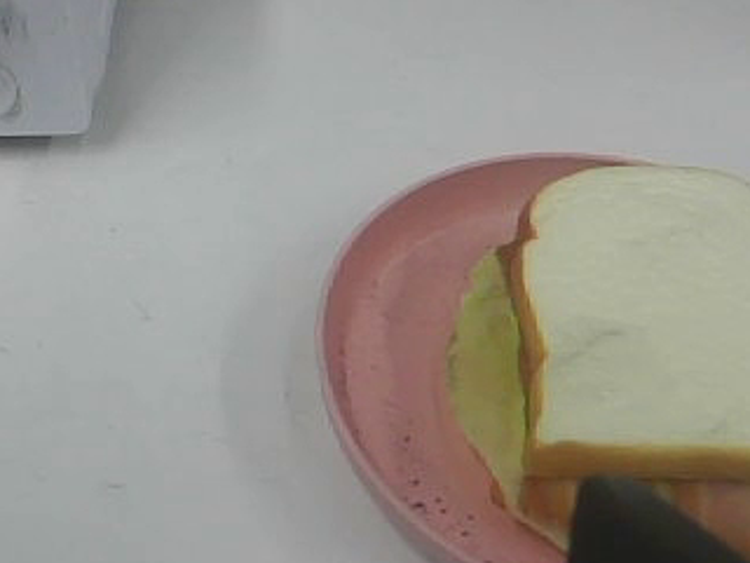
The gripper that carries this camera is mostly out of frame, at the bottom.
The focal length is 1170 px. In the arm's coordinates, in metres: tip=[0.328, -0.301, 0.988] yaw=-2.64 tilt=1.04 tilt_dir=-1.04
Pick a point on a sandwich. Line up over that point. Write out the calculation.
Sandwich: at (690, 320)
Where the gripper would land: below the picture
Offset right in the picture ≈ 0.153 m
Offset up in the picture ≈ 0.183 m
Picture right, in the arm's axes = (cos(yaw), sin(yaw)) = (cos(-2.64), sin(-2.64)) = (-0.877, -0.481)
Picture up, in the arm's axes = (-sin(yaw), cos(yaw)) = (0.481, -0.877)
Move = offset right * picture right + offset up * picture up = 0.153 * (-0.877, -0.481) + 0.183 * (0.481, -0.877) = (-0.046, -0.234) m
New position = tip + move = (0.328, -0.301) + (-0.046, -0.234) = (0.282, -0.535) m
Distance to move = sqrt((-0.046)^2 + (-0.234)^2) = 0.238 m
Lined up before moving (within 0.02 m)? 0.238 >= 0.02, so no
